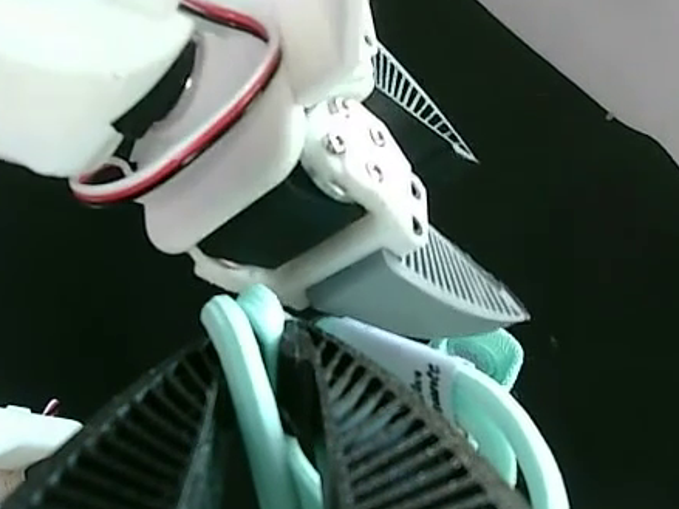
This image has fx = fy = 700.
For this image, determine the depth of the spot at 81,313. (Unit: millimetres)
approximately 456 millimetres
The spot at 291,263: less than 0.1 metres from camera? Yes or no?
no
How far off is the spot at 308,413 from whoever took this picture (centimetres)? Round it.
approximately 11 centimetres
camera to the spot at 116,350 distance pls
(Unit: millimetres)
approximately 443 millimetres
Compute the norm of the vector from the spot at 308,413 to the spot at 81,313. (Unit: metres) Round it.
approximately 0.38 metres
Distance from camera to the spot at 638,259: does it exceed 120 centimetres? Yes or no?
no
